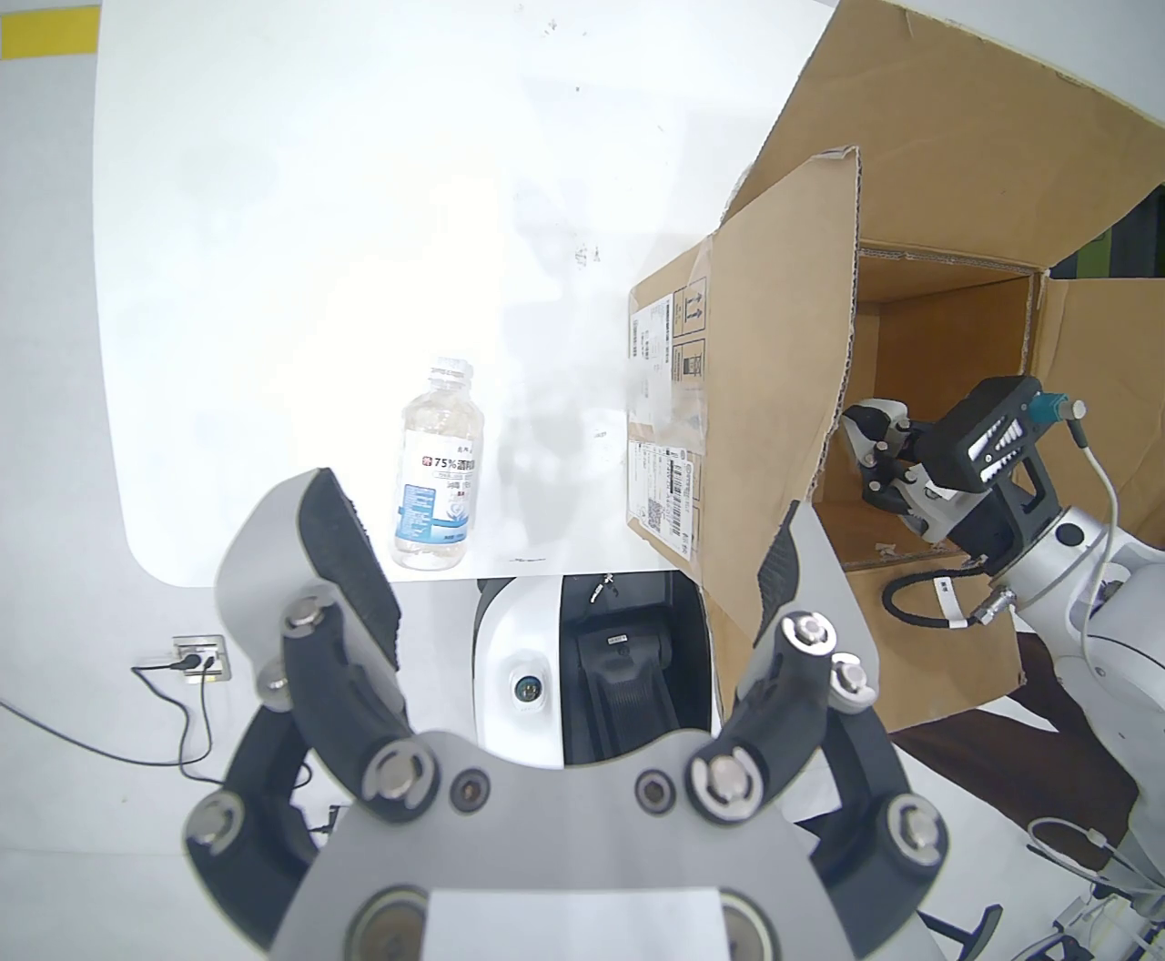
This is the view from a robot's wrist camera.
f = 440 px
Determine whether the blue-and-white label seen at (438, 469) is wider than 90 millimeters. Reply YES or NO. NO
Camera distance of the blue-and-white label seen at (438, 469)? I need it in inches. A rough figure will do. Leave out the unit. 14
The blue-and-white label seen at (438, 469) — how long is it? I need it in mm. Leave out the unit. 89
